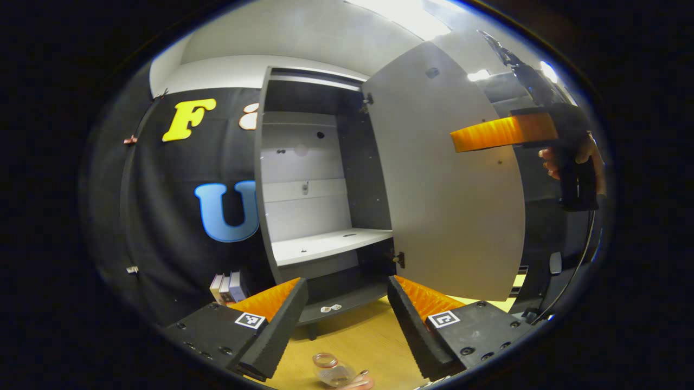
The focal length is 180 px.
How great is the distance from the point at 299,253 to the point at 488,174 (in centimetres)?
44.0

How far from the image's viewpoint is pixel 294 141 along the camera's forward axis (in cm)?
65.9

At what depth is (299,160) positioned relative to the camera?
65.9cm

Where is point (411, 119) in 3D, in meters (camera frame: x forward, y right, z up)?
(0.376, 0.167, 0.221)

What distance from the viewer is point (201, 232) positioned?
1.771 feet

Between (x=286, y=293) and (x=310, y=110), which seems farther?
(x=310, y=110)

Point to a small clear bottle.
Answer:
[332, 371]

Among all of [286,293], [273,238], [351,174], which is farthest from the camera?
[351,174]

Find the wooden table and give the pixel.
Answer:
[358, 336]

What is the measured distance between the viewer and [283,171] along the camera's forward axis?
624 millimetres

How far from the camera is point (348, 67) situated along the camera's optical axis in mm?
1445

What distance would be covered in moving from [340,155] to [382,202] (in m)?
0.338

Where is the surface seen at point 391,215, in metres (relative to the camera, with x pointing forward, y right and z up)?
(0.500, 0.137, -0.063)

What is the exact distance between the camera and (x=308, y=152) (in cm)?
68.0

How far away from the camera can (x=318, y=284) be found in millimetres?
549

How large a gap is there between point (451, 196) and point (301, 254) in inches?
14.05

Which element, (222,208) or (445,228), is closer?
(445,228)

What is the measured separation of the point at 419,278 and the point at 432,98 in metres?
0.535

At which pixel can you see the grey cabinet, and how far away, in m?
(325,162), 0.711 m

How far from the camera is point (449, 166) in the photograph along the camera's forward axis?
12.48 inches
